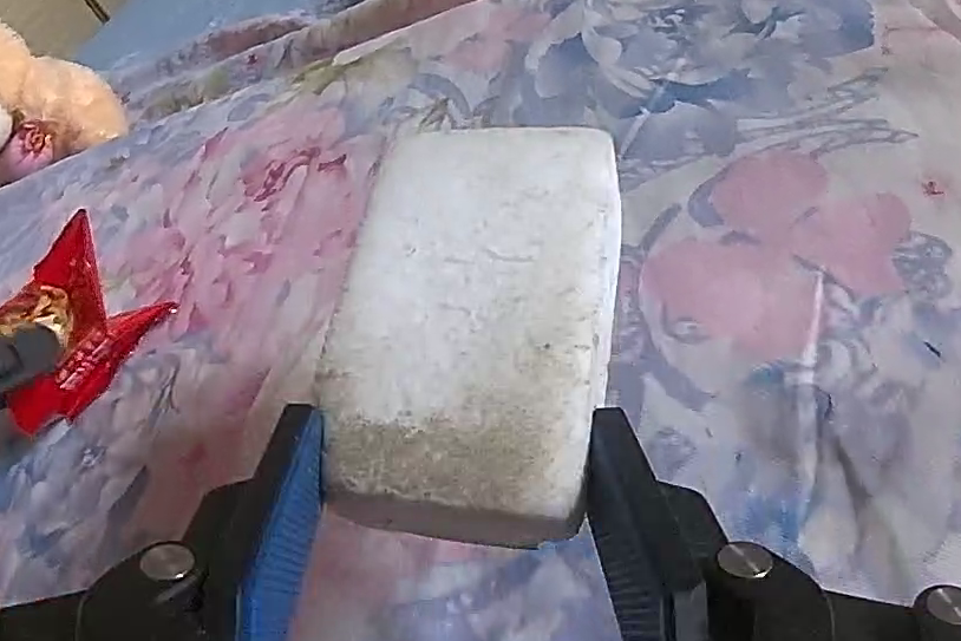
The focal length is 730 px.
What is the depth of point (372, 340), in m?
0.125
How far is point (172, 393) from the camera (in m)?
0.247
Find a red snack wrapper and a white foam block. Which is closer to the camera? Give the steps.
Red snack wrapper: pixel (61, 298), depth: about 26.4 cm
White foam block: pixel (462, 377), depth: about 11.6 cm
Depths: 11.6 < 26.4
Closer: white foam block
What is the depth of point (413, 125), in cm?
28.9
